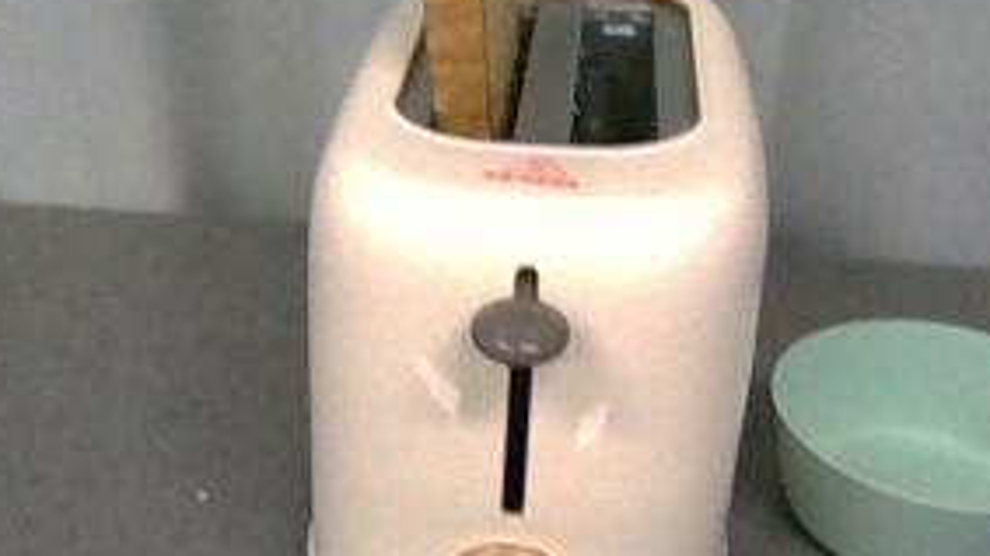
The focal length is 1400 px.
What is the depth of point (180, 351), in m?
0.604
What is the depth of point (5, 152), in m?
0.712
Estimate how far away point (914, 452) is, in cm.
53.6
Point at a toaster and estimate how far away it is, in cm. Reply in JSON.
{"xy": [533, 298], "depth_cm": 33.6}
